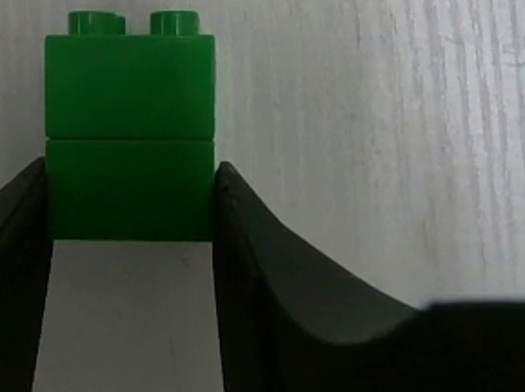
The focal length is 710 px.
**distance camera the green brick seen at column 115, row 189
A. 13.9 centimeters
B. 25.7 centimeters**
A

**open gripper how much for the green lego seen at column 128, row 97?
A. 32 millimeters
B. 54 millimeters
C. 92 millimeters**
A

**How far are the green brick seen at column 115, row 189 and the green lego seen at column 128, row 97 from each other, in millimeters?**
18 millimeters

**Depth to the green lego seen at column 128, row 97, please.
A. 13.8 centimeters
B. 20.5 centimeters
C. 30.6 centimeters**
A

